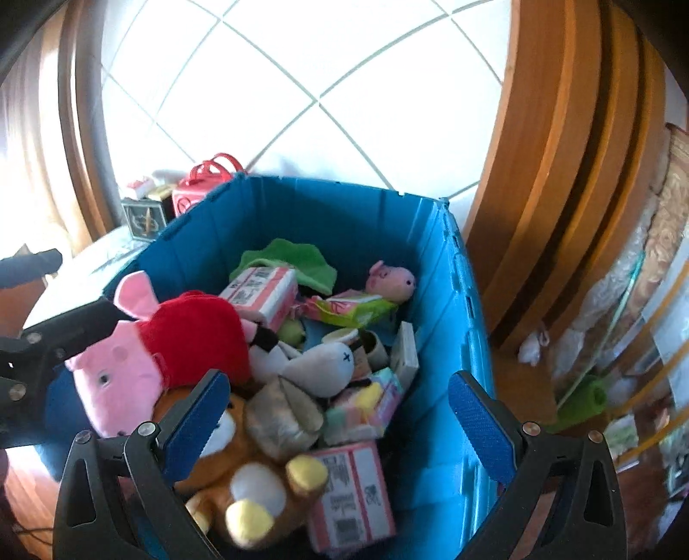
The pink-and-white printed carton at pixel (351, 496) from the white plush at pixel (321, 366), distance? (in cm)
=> 13.8
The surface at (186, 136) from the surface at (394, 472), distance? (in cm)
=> 98.0
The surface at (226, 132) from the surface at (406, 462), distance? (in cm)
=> 85.4
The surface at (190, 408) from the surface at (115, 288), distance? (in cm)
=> 25.3
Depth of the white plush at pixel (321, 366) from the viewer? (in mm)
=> 269
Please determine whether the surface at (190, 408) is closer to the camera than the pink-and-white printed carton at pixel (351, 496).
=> yes
